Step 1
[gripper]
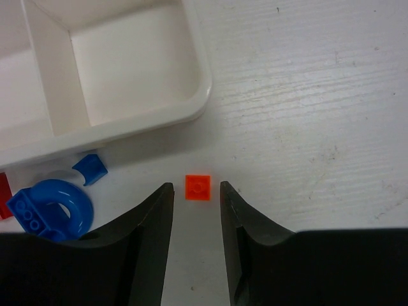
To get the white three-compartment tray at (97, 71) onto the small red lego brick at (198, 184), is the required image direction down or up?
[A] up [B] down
[B] down
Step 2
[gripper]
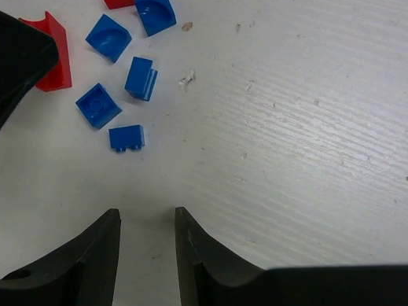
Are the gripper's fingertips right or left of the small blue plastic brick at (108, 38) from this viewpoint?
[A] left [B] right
[B] right
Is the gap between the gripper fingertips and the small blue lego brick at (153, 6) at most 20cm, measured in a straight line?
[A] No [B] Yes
[B] Yes
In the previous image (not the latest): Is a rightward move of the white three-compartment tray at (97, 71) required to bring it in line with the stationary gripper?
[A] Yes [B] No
[A] Yes
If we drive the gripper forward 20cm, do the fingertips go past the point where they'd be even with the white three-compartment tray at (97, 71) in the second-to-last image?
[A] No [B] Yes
[B] Yes
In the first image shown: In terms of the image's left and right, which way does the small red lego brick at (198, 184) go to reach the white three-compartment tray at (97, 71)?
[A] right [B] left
[B] left
